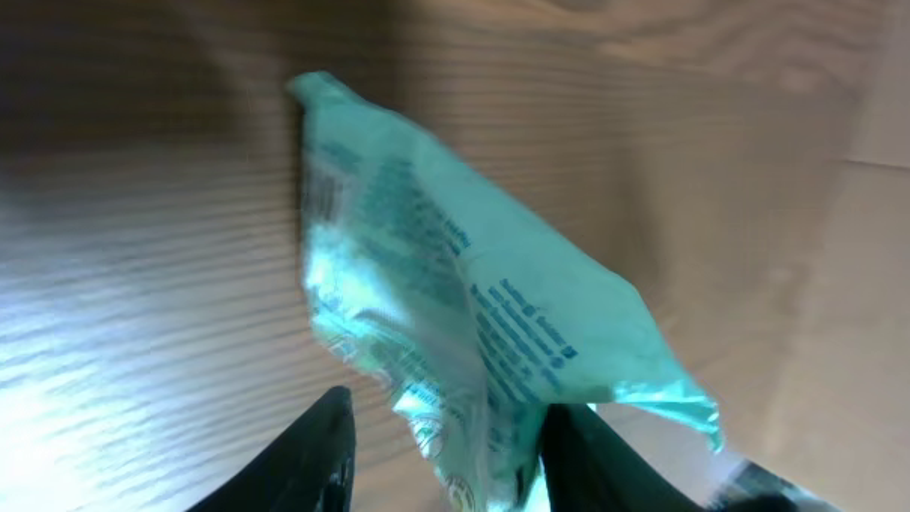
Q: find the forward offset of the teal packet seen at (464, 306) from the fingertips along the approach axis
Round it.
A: 1 cm.
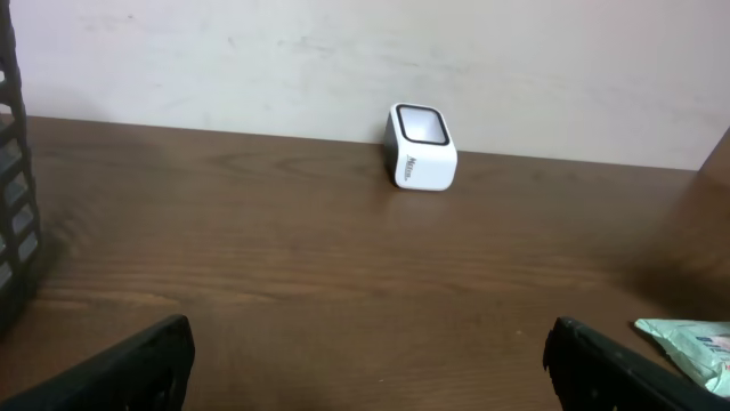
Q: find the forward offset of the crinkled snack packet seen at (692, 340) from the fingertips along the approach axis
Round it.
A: 17 cm.
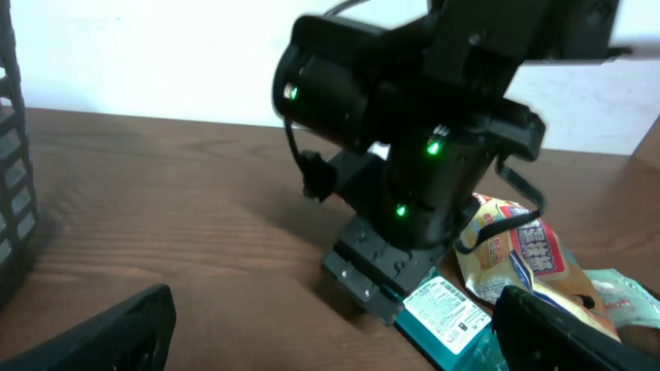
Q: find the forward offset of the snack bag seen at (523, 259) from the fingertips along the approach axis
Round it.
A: 19 cm.
